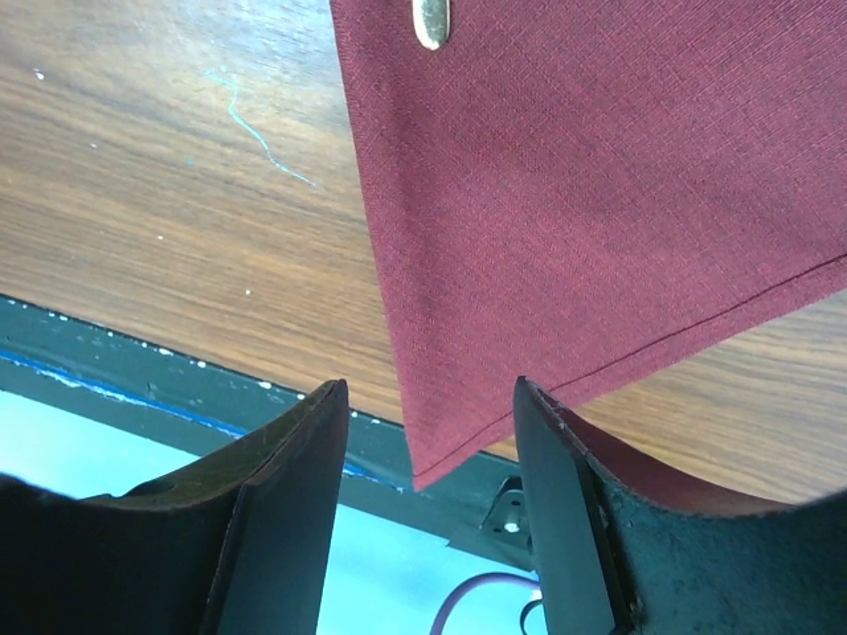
Question: How much further along its pointing direction must the tool tip go to reach the level of the dark red cloth napkin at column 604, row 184? Answer in inches. Round it. Return JSON.
Answer: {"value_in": 3}

Question: need to line the fingers up with the dark red cloth napkin, which way, left or right? Return JSON.
Answer: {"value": "right"}

